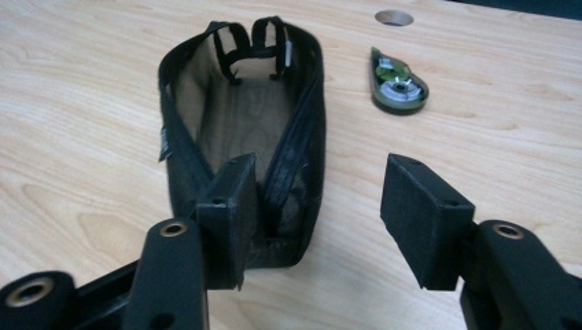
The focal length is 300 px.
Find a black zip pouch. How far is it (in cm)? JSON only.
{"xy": [240, 83], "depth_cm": 29.6}
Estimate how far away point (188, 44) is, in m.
0.205
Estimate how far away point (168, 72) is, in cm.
17.3
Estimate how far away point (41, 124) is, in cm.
26.4
